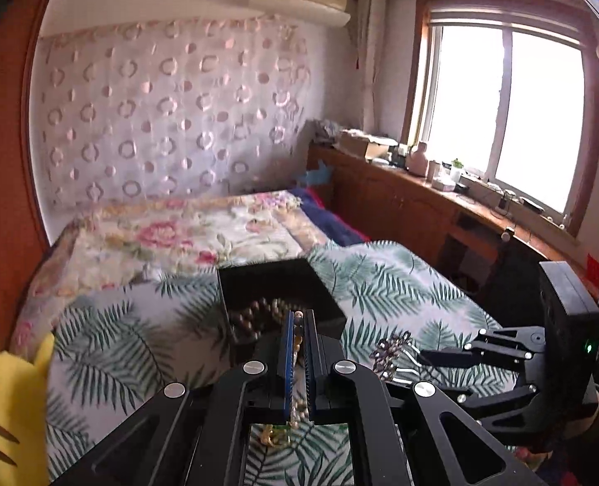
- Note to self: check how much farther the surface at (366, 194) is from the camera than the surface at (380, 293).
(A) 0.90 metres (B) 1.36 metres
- (B)
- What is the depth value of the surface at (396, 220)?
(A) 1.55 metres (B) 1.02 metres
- (A)
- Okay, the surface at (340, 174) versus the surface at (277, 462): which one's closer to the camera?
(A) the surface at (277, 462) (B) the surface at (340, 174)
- (A)
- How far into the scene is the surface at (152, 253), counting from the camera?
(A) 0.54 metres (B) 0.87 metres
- (B)
